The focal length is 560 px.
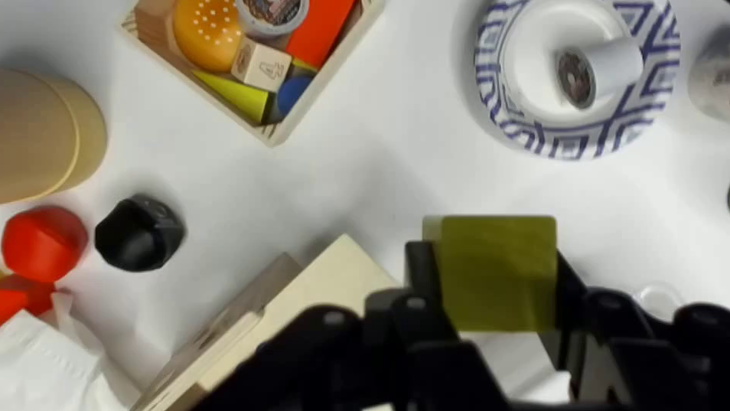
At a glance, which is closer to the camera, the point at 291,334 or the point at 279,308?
the point at 291,334

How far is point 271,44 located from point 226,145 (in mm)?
93

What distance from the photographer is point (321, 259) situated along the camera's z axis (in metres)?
0.34

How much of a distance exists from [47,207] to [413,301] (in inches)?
16.73

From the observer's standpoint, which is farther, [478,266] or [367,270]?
[367,270]

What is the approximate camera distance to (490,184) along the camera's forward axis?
465 millimetres

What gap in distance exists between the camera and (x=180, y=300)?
47.8 centimetres

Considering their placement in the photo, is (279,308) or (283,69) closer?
(279,308)

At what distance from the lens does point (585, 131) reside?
439 millimetres

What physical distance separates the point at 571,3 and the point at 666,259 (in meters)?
0.23

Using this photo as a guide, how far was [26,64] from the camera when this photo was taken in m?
0.45

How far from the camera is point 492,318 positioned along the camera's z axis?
0.14 meters

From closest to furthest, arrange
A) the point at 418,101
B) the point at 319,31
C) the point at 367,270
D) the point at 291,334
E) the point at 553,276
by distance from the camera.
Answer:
the point at 291,334 → the point at 553,276 → the point at 367,270 → the point at 319,31 → the point at 418,101

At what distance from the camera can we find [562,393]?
369mm

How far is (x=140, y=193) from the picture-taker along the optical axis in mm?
463

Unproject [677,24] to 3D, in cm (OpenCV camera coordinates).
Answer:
(24.7, -14.4, 44.3)

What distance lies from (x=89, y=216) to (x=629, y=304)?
17.52 inches

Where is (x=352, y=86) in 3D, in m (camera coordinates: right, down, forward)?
(-0.010, -0.095, 0.450)

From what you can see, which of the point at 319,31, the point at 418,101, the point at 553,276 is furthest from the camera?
the point at 418,101

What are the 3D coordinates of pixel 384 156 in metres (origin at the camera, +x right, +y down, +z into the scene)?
(0.016, -0.040, 0.460)

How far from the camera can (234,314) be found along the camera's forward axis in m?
0.42

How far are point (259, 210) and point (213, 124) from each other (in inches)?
3.08

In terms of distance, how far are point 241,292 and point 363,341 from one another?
0.37 metres
